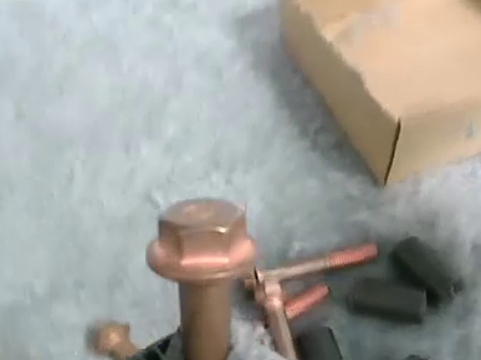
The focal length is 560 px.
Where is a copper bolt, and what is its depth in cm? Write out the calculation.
Position in the image: (351, 256)
Opposite edges: (248, 287), (372, 243)
Span in the image = sqrt((372 - 248)^2 + (287 - 243)^2) = 132 px
True span ≈ 7.0 cm
Distance = focal length * true span / span in the image = 560 * 7.0 / 132 = 29.7 cm
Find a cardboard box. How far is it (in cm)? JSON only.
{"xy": [439, 61], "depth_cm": 37.3}
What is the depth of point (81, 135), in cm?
37.3
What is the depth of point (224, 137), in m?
0.36
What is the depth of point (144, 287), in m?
0.30
